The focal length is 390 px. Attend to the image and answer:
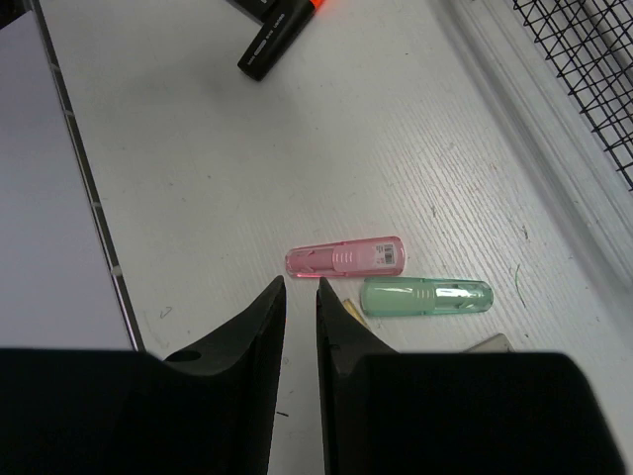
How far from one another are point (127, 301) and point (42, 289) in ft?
0.28

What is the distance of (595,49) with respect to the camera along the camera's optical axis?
26.1cm

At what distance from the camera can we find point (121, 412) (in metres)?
0.03

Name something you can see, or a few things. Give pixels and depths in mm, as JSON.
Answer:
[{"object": "pastel green stick", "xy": [424, 295], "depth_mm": 254}, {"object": "pastel pink stick", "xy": [346, 257], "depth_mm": 269}]

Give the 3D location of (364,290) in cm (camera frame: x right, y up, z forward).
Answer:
(3.3, -3.2, 26.5)

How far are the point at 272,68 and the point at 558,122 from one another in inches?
8.49

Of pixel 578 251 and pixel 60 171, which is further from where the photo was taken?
pixel 60 171

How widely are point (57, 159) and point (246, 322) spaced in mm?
344

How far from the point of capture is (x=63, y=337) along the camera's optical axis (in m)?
0.32

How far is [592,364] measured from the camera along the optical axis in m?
0.24

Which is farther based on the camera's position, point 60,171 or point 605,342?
point 60,171

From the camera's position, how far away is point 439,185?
273 mm

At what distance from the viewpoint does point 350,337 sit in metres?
0.09

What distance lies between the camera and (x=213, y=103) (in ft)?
1.05

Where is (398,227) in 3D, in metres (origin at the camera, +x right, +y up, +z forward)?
(0.058, 0.012, 0.277)

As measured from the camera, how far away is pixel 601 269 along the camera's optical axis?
244mm

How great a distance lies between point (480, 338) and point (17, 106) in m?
0.45

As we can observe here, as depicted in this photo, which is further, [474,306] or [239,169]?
[239,169]
